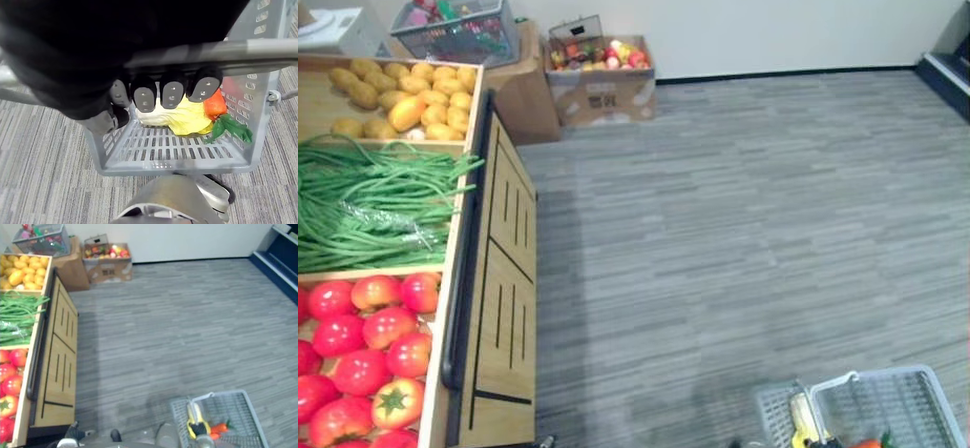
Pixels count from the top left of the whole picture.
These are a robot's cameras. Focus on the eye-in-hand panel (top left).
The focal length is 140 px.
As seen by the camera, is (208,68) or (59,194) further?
(59,194)

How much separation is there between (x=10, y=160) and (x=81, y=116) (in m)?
1.015

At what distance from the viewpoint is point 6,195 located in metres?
0.689

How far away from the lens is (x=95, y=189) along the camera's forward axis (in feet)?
1.990

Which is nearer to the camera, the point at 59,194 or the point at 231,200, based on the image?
the point at 231,200

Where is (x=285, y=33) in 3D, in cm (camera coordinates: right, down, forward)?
(15.8, -9.5, 15.3)

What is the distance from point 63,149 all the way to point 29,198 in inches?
10.25

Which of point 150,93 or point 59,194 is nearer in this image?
point 150,93

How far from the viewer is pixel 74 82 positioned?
56 millimetres

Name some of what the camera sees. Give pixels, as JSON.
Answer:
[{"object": "orange carrot", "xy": [215, 105]}, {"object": "yellow corn cob", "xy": [186, 119]}]

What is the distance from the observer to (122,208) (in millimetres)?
558

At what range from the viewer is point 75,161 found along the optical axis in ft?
2.212

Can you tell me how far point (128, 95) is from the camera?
0.293 feet

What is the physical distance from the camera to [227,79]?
0.936 ft

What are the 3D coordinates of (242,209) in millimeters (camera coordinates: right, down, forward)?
(325, 307, 466)

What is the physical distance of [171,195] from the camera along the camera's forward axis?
13.9 cm

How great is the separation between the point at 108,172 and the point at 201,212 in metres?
0.176

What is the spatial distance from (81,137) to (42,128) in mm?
269
